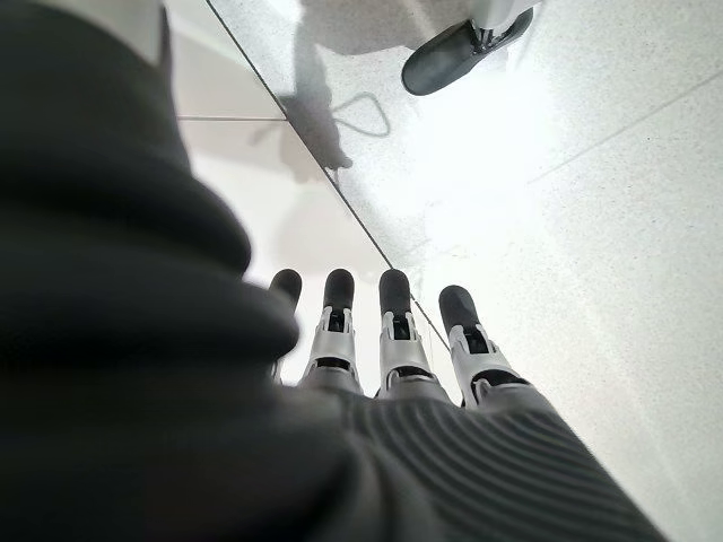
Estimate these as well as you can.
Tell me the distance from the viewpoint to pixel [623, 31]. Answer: approximately 17.2 inches
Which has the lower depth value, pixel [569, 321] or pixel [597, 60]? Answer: pixel [597, 60]
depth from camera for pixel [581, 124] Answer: approximately 19.3 inches
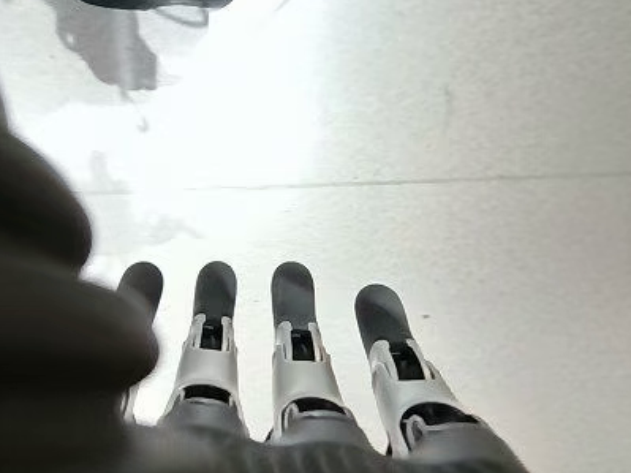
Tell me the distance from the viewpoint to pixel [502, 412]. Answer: approximately 29.8 inches
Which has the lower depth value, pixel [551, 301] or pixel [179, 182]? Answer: pixel [179, 182]
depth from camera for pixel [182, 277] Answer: approximately 23.2 inches
